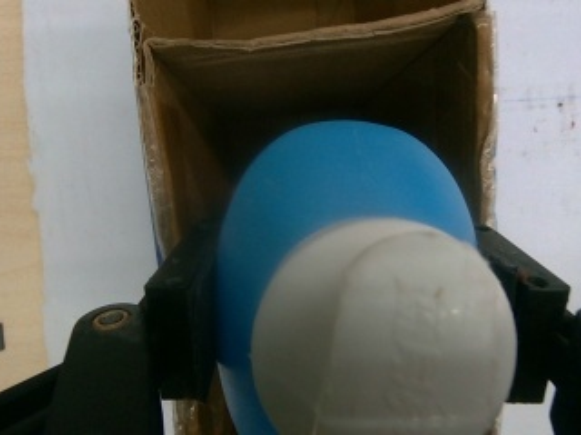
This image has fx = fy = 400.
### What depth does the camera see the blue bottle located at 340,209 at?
7.0 centimeters

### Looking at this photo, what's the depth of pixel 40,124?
27.8 centimeters

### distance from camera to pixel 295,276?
6.2 centimeters

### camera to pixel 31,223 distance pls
29.0 centimeters

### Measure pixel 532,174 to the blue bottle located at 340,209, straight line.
26.8 centimeters

